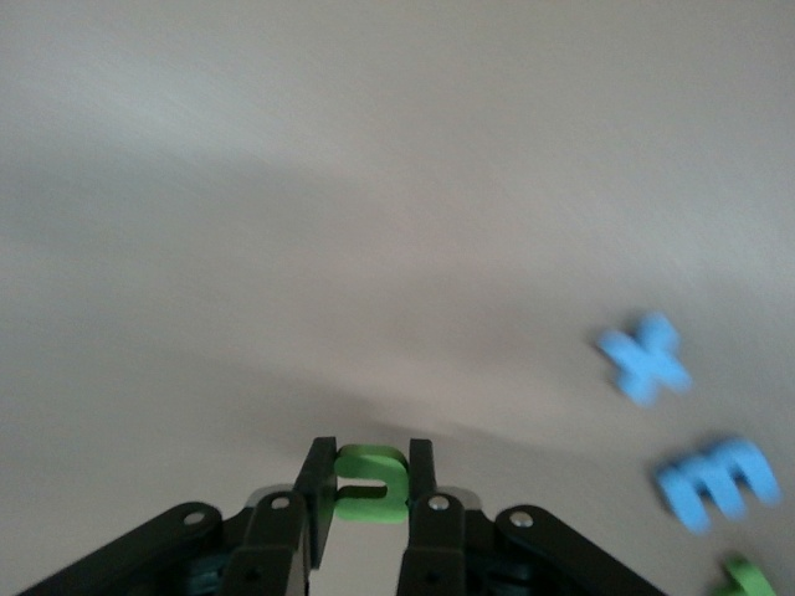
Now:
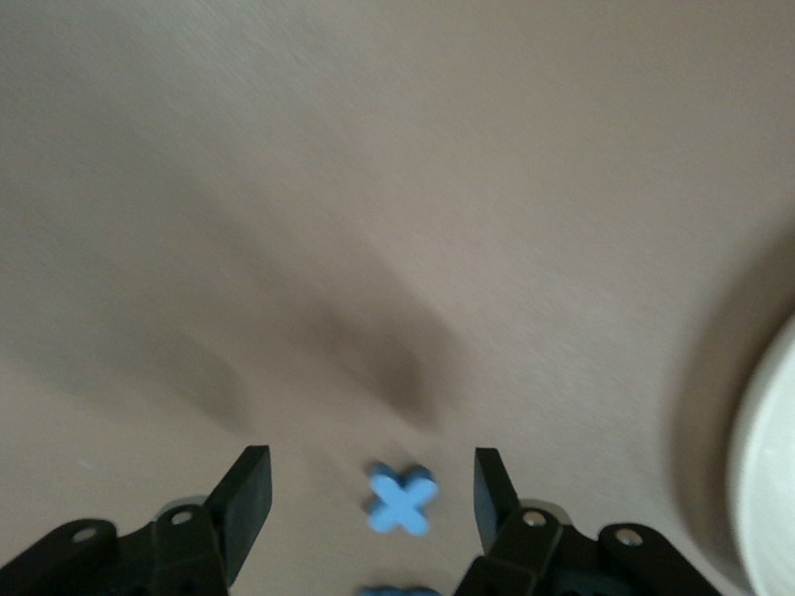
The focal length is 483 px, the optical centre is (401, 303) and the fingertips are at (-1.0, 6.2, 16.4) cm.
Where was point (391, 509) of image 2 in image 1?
[641, 370]
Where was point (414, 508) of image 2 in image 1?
[663, 357]
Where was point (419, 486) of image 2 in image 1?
[653, 333]
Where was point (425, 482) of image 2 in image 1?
[657, 326]
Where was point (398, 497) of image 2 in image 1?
[640, 355]
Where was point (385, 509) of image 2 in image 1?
[635, 370]
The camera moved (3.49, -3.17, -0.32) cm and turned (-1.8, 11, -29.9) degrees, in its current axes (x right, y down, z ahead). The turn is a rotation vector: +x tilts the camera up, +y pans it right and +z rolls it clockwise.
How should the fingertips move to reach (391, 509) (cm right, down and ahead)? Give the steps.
In image 1: (641, 370)
Lens distortion: small
Without the rotation = (641, 370) rotated by (1.8, -11, 29.9) degrees = (481, 432)
Parallax in x = 481 - 391 = 90 px
Pixels from centre = 481 - 401 = 80 px
Depth = (focal length × move right - pixels from centre × move ahead) / parallax = (483 × 3.49 - 80 × (-0.32)) / 90 = (1685.67 - (-25.6)) / 90 = 1711.27 / 90 = 19.0 cm
Right of the camera = (x - centre x) × depth / focal length = (391 - 401) × 19.0 / 483 = -0.4 cm
Down from the camera = (y - centre y) × depth / focal length = (509 - 303) × 19.0 / 483 = 8.1 cm
From the fingertips = (right, down, depth) - fingertips = (-0.4, 8.1, 19.0) - (-1.0, 6.2, 16.4) = (0.6, 1.9, 2.6) cm
If I closed now, would that point be between the fingertips? no
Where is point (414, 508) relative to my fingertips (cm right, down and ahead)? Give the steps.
In image 1: (663, 357)
Lens distortion: small
Without the rotation = (663, 357) rotated by (1.8, -11, 29.9) degrees = (504, 430)
Parallax in x = 504 - 414 = 90 px
Pixels from centre = 504 - 401 = 103 px
Depth = (focal length × move right - pixels from centre × move ahead) / parallax = (483 × 3.49 - 103 × (-0.32)) / 90 = (1685.67 - (-32.96)) / 90 = 1718.63 / 90 = 19.1 cm
Right of the camera = (x - centre x) × depth / focal length = (414 - 401) × 19.1 / 483 = 0.5 cm
Down from the camera = (y - centre y) × depth / focal length = (508 - 303) × 19.1 / 483 = 8.1 cm
From the fingertips = (right, down, depth) - fingertips = (0.5, 8.1, 19.1) - (-1.0, 6.2, 16.4) = (1.5, 1.9, 2.7) cm
If I closed now, would that point be between the fingertips? no
